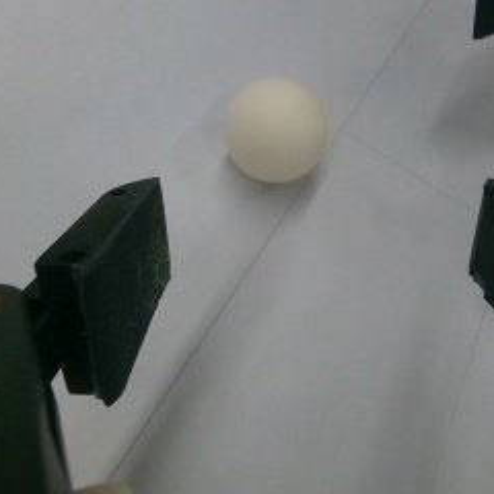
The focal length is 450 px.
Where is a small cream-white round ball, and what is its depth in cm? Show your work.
Pixel: (274, 130)
Edge pixels: (275, 77), (275, 182)
Apparent size = 182 - 77 = 105 px
True size ~ 3.9 cm
Depth = focal length * true size / apparent size = 450 * 3.9 / 105 = 16.7 cm
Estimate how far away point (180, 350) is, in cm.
14.9
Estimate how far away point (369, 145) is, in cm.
21.3
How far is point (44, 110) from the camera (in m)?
0.177
